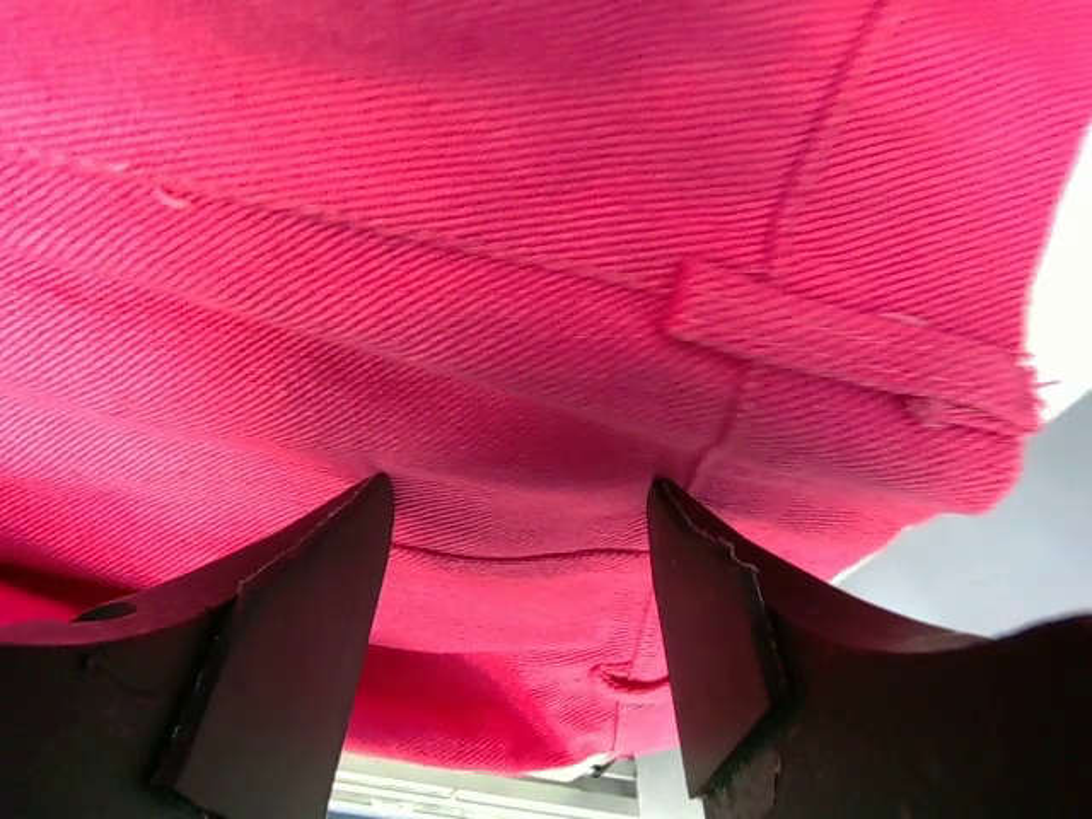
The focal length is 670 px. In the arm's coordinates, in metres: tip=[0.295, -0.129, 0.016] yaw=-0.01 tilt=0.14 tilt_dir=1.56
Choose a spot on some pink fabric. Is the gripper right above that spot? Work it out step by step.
Pink fabric: at (521, 256)
Where the gripper would land: (518, 494)
Offset right in the image ≈ 0.001 m
Offset up in the image ≈ 0.061 m
Image right, in the arm's axes = (cos(yaw), sin(yaw)) = (cos(-0.01), sin(-0.01)) = (1.000, -0.010)
Image up, in the arm's axes = (-sin(yaw), cos(yaw)) = (0.010, 1.000)
Move = offset right · image right + offset up · image up = 0.001 · (1.000, -0.010) + 0.061 · (0.010, 1.000) = (0.002, 0.061) m
Goal = tip + move = (0.295, -0.129) + (0.002, 0.061) = (0.297, -0.068) m
Distance to move = √(0.002² + 0.061²) = 0.061 m
Lined up (within 0.02 m)? 0.061 ≥ 0.02, so no
